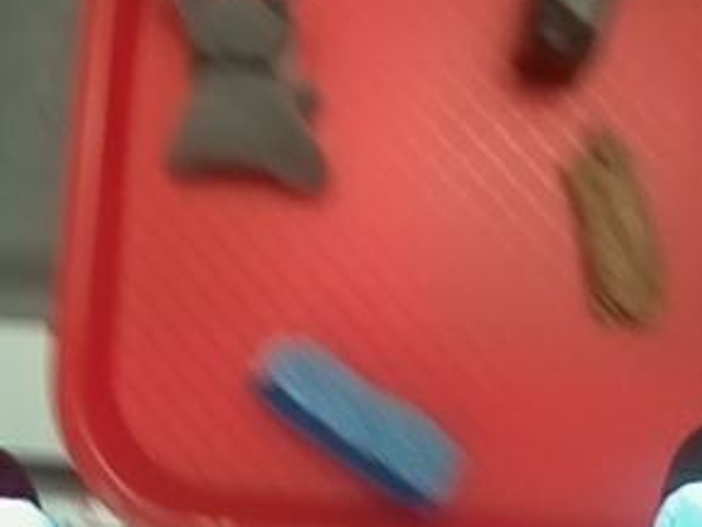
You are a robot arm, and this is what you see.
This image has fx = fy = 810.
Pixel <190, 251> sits 13 inches from the camera.
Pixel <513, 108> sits 13 inches from the camera.
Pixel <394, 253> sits 13 inches from the camera.
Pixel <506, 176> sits 13 inches from the camera.
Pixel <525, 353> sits 12 inches from the camera.
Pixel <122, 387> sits 13 inches from the camera.
